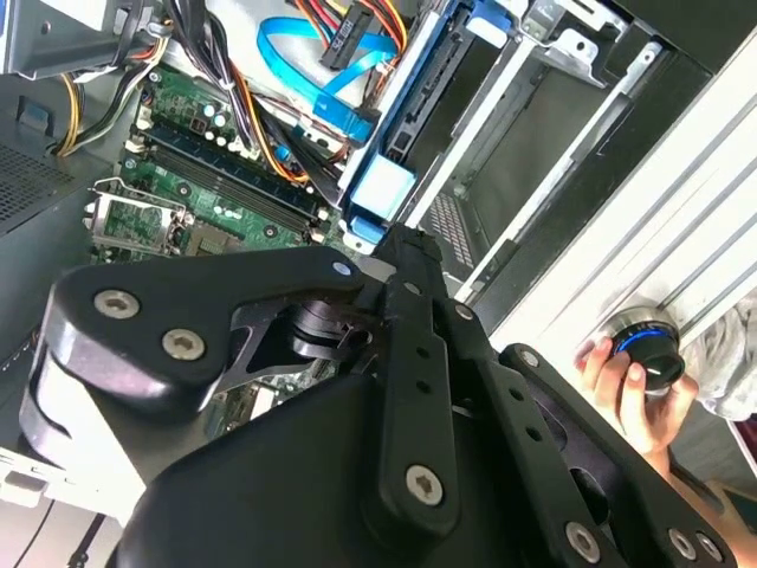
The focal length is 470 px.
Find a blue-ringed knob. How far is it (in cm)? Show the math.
Pixel: (647, 344)
Edges: (620, 311), (679, 378)
Apparent size = sqrt((679 - 620)^2 + (378 - 311)^2) = 89 px
True size: about 7.7 cm
Depth = focal length * true size / apparent size = 470 * 7.7 / 89 = 40.7 cm
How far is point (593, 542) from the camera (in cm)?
6.7
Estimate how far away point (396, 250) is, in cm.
14.1
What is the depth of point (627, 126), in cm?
18.8
